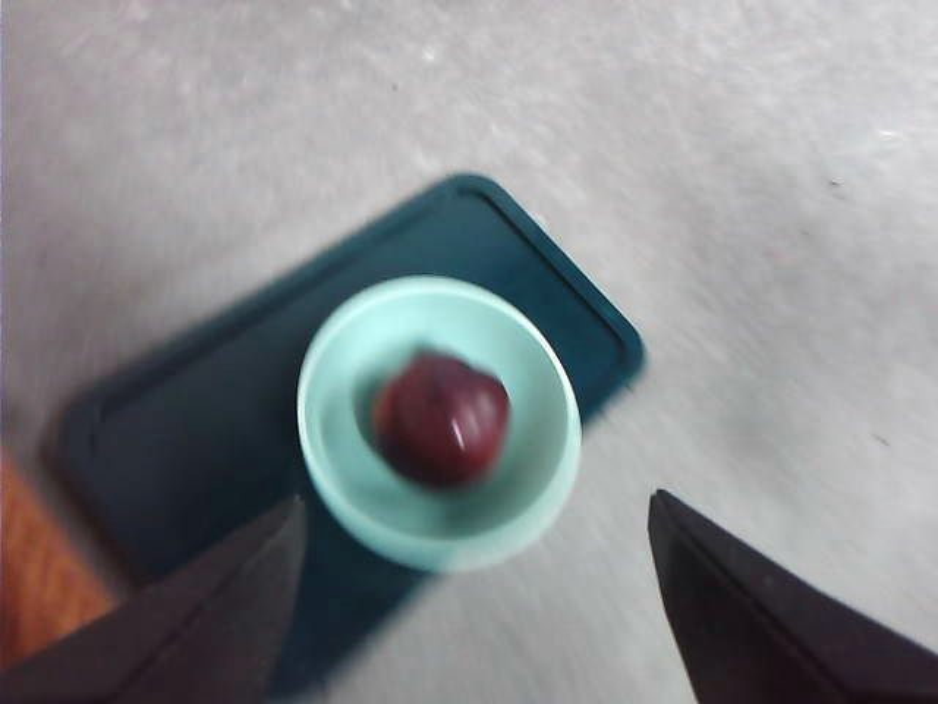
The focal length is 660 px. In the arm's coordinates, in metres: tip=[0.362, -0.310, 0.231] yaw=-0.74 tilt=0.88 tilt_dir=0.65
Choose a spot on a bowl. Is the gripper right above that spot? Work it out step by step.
Bowl: at (425, 528)
Spot straight below the gripper: (390, 638)
Offset right in the picture ≈ 0.011 m
Offset up in the picture ≈ 0.043 m
Picture right, in the arm's axes = (cos(yaw), sin(yaw)) = (cos(-0.74), sin(-0.74)) = (0.738, -0.674)
Picture up, in the arm's axes = (-sin(yaw), cos(yaw)) = (0.674, 0.738)
Move = offset right × picture right + offset up × picture up = 0.011 × (0.738, -0.674) + 0.043 × (0.674, 0.738) = (0.037, 0.024) m
New position = tip + move = (0.362, -0.310) + (0.037, 0.024) = (0.399, -0.286) m
Distance to move = √(0.037² + 0.024²) = 0.044 m
Lined up (within 0.02 m)? 0.044 ≥ 0.02, so no
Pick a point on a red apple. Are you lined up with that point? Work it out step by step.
Red apple: at (441, 414)
Spot straight below the gripper: (390, 638)
Offset right in the picture ≈ 0.011 m
Offset up in the picture ≈ 0.080 m
Picture right, in the arm's axes = (cos(yaw), sin(yaw)) = (cos(-0.74), sin(-0.74)) = (0.738, -0.674)
Picture up, in the arm's axes = (-sin(yaw), cos(yaw)) = (0.674, 0.738)
Move = offset right × picture right + offset up × picture up = 0.011 × (0.738, -0.674) + 0.080 × (0.674, 0.738) = (0.062, 0.052) m
New position = tip + move = (0.362, -0.310) + (0.062, 0.052) = (0.424, -0.258) m
Distance to move = √(0.062² + 0.052²) = 0.081 m
Lined up (within 0.02 m)? 0.081 ≥ 0.02, so no
